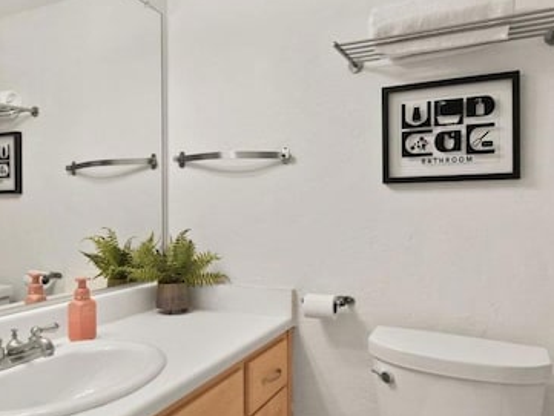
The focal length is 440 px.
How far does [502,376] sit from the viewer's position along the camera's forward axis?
109 cm

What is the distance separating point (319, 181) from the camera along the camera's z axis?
154 centimetres

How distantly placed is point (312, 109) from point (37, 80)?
35.4 inches

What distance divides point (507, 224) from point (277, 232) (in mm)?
743

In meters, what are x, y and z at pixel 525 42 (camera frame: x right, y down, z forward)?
(0.72, -0.48, 1.29)

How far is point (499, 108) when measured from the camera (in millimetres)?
1309

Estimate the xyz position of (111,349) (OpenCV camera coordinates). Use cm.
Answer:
(-44, 38, 115)

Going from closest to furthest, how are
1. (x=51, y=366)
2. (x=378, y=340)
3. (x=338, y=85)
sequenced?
1. (x=51, y=366)
2. (x=378, y=340)
3. (x=338, y=85)

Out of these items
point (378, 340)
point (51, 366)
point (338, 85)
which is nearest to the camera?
point (51, 366)

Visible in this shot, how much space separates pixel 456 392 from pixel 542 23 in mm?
1027

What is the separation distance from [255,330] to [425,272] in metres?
0.57

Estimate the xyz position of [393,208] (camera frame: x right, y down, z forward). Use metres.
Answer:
(0.38, 0.00, 1.44)

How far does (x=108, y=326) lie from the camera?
1.43m

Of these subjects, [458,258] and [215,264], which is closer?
[458,258]

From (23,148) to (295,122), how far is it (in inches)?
34.9

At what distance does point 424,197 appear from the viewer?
4.62ft

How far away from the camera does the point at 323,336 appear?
5.03 feet

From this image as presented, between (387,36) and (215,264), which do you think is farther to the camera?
(215,264)

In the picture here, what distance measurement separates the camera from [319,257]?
1.54 meters

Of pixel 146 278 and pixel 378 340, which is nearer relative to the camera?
pixel 378 340

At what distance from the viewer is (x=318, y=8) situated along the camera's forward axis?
1.55 m

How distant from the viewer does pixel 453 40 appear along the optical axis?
4.15 ft

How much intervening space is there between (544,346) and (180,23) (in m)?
1.72
